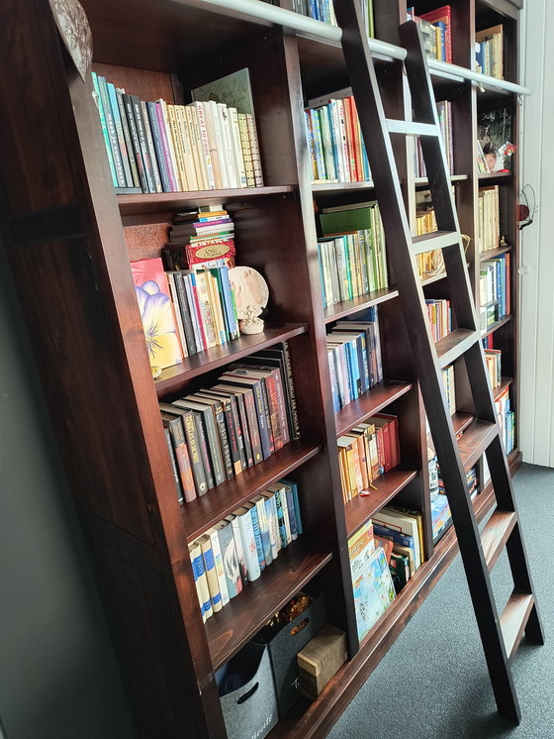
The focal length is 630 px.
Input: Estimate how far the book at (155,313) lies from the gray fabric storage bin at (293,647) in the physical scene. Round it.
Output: 1.1m
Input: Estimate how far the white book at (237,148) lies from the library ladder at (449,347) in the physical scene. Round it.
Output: 0.8m
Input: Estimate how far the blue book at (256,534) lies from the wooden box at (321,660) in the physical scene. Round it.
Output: 0.4m
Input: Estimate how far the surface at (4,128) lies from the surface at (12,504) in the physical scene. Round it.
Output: 0.9m
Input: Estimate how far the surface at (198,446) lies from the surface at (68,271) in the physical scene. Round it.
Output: 0.5m
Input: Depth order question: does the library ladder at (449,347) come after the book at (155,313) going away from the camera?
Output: yes
